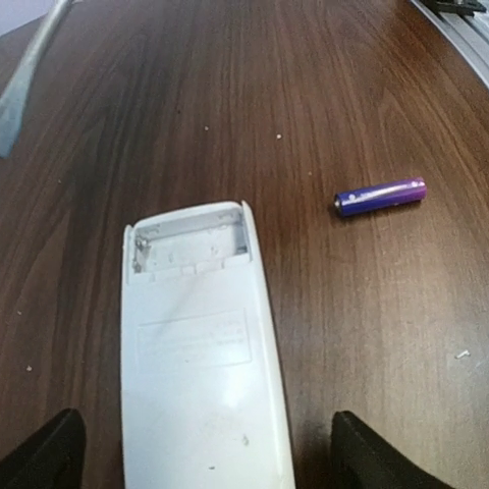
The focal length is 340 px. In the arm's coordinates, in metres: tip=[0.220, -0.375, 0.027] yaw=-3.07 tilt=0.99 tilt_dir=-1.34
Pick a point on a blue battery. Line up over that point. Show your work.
Blue battery: pixel (359, 201)
Spot straight below the gripper: (207, 432)
Error right in the picture ≈ 0.062 m
Error up in the picture ≈ 0.086 m
Picture right, in the arm's axes = (cos(yaw), sin(yaw)) = (cos(-3.07), sin(-3.07)) = (-0.997, -0.072)
Picture up, in the arm's axes = (-sin(yaw), cos(yaw)) = (0.072, -0.997)
Move = error right × picture right + error up × picture up = 0.062 × (-0.997, -0.072) + 0.086 × (0.072, -0.997) = (-0.056, -0.090) m
Target = tip + move = (0.220, -0.375) + (-0.056, -0.090) = (0.164, -0.465) m
Length of the move = √((-0.056)² + (-0.090)²) = 0.106 m
Already lined up (within 0.02 m)? 0.106 ≥ 0.02, so no
